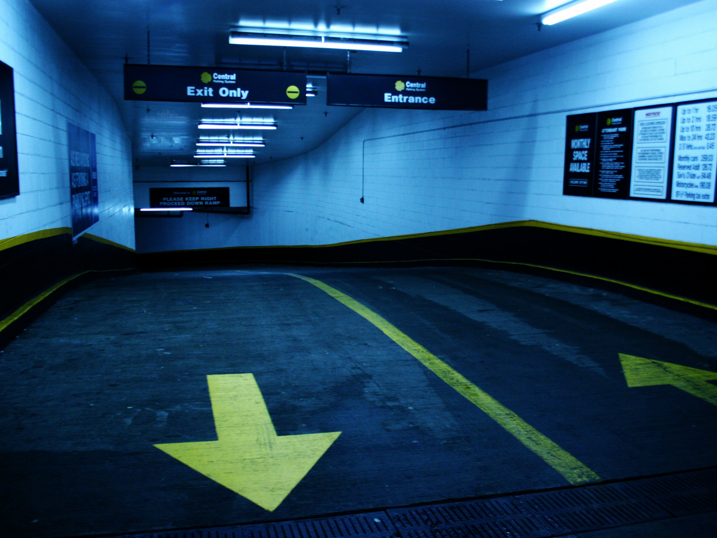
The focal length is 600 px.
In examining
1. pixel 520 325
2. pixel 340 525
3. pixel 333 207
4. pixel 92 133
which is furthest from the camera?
pixel 333 207

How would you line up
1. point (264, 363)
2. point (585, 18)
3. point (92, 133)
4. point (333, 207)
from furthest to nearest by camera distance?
point (333, 207) → point (92, 133) → point (585, 18) → point (264, 363)

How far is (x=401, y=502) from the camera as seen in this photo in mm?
2900

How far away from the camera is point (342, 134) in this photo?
1867cm

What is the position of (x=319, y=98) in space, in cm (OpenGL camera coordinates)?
(-93, 408, -1445)

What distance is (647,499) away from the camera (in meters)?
2.96

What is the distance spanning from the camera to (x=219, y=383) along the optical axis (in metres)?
4.38

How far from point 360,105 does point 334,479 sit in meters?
6.78

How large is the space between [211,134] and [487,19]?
46.7 ft

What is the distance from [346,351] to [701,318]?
398cm

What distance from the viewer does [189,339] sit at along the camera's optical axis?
5488 mm

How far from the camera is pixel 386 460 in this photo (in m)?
3.29

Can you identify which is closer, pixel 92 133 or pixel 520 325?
pixel 520 325

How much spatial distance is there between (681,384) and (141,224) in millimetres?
31260

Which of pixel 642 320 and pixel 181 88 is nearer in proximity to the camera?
pixel 642 320

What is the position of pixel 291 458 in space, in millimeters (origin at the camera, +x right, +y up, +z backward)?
(-365, -1040, -3312)

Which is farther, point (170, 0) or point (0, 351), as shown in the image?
point (170, 0)

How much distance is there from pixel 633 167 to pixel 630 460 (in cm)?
518

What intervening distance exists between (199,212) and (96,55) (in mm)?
23165

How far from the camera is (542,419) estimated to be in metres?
3.86

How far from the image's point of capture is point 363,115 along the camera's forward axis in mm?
16547

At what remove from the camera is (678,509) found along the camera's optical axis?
2879 millimetres

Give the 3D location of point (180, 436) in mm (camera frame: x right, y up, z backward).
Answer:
(-1044, -984, -3545)
